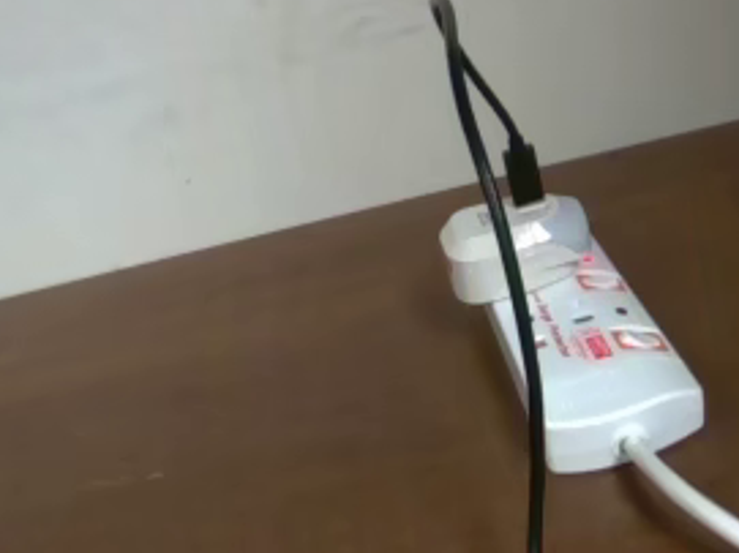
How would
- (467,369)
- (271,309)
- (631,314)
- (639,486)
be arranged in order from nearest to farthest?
1. (639,486)
2. (631,314)
3. (467,369)
4. (271,309)

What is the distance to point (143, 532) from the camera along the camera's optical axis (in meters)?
0.37

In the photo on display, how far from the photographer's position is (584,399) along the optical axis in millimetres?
347

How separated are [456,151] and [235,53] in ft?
0.53

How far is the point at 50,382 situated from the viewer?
0.51m

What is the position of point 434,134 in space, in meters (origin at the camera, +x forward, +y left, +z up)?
(0.609, -0.044, 0.096)

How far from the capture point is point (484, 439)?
1.241 feet

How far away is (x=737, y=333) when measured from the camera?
1.331ft

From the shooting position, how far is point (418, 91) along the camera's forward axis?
1.952 feet

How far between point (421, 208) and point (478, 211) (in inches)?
6.61

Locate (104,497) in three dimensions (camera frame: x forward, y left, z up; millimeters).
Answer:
(398, 122, -102)

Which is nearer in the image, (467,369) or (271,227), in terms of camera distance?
(467,369)

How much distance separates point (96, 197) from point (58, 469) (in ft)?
0.78

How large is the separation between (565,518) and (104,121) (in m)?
0.41

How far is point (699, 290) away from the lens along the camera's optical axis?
1.457 feet

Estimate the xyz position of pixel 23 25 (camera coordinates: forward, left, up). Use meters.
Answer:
(0.555, 0.219, 0.158)

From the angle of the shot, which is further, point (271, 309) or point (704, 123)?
point (704, 123)

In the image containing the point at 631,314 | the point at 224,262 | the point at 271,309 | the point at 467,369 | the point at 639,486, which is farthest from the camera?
the point at 224,262

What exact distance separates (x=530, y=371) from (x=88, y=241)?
0.39m

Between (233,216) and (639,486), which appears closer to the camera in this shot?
(639,486)

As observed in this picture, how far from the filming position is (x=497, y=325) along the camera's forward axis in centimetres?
41.8

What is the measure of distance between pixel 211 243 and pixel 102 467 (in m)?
0.24

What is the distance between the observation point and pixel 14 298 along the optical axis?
0.63m
